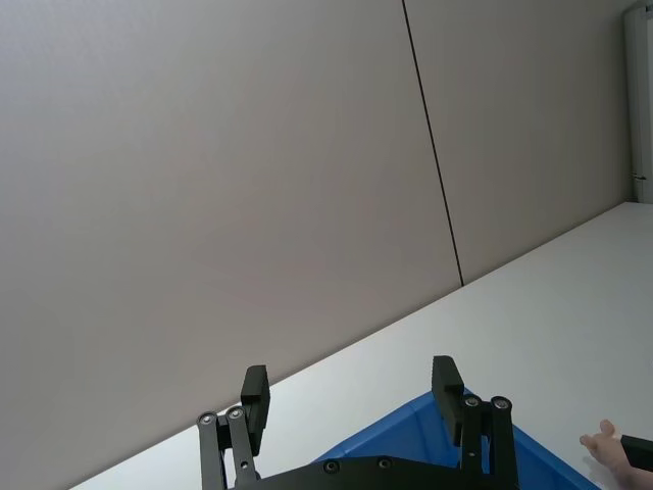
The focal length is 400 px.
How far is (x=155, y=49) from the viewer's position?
450 mm

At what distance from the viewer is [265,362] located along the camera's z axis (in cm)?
56.3

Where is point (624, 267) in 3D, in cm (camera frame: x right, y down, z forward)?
(44.5, 4.3, 59.7)

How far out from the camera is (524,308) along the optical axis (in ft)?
1.859

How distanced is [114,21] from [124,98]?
0.079 metres

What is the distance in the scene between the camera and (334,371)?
1.809 feet

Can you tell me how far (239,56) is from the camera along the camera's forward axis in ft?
1.596

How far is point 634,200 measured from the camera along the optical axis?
80.3cm

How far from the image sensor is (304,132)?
0.533 meters

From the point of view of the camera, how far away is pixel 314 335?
588 mm

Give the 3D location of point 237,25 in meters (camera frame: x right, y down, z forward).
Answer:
(-0.110, -0.257, 0.480)

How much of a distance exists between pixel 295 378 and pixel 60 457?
0.293m

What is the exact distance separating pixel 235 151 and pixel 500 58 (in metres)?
0.448

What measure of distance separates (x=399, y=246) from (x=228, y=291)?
26.6cm

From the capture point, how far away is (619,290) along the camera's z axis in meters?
0.552

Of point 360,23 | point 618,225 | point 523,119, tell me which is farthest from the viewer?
point 618,225

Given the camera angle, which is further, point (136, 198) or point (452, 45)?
point (452, 45)

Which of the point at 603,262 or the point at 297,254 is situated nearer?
the point at 297,254

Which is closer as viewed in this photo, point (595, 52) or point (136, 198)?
point (136, 198)

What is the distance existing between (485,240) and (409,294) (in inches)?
6.70

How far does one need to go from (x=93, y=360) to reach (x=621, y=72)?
0.982 metres

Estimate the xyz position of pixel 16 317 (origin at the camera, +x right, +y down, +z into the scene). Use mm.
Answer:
(-341, 86, 436)

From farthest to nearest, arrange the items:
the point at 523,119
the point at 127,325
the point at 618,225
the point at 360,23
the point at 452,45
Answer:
the point at 618,225 → the point at 523,119 → the point at 452,45 → the point at 360,23 → the point at 127,325
